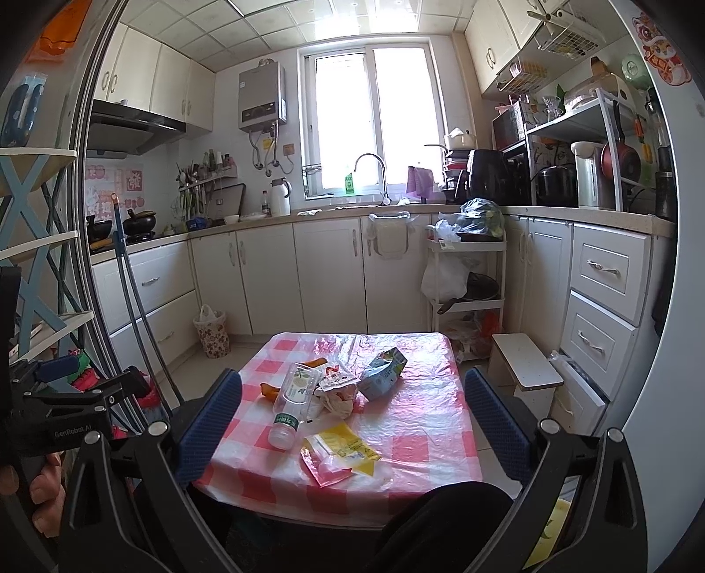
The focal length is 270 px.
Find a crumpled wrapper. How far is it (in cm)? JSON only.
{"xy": [337, 392], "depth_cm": 47.1}
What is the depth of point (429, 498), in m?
0.224
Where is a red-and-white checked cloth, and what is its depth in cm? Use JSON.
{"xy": [423, 441], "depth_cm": 37.0}
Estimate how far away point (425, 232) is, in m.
1.319
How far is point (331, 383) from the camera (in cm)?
48.7
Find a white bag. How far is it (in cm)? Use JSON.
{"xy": [210, 317], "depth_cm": 150.5}
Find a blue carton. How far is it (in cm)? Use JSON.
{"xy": [382, 373], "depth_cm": 49.9}
